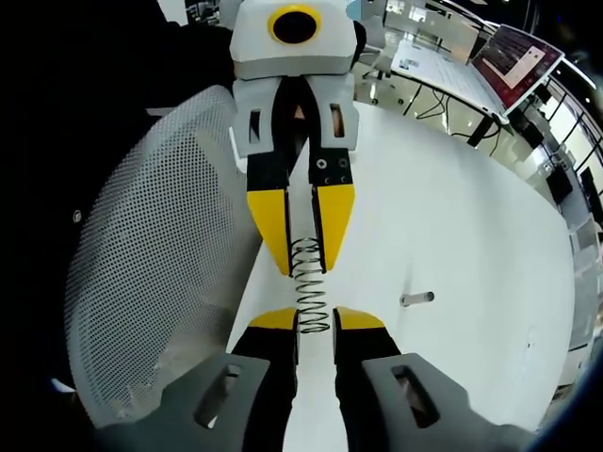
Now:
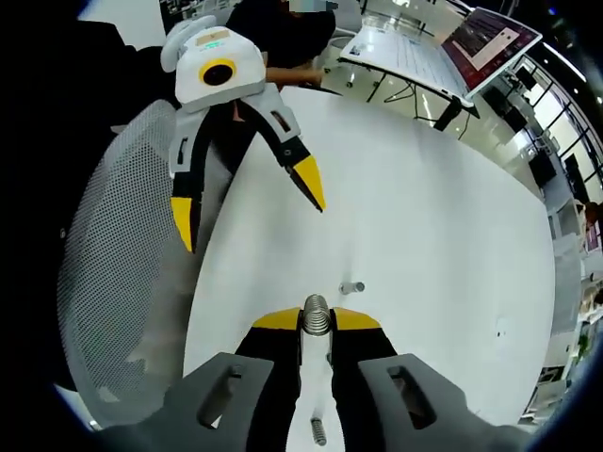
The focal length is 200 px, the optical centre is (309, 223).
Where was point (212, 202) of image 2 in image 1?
hidden
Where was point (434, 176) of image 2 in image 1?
[475, 192]
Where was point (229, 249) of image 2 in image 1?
hidden
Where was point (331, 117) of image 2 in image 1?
[379, 129]
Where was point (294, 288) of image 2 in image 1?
[355, 302]
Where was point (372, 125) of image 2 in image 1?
[417, 140]
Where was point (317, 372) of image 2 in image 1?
hidden
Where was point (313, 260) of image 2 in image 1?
[374, 272]
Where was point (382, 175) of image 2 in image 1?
[431, 189]
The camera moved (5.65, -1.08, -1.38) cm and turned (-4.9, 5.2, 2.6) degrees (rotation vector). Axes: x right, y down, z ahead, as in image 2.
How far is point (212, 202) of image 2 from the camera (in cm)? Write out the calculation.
Same point in image 1: hidden, so can't triangulate
Depth ≈ 27.2 cm
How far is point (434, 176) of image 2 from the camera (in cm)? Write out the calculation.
Same point in image 1: (475, 192)
Lens distortion: too large to triangulate
Depth ≈ 34.1 cm
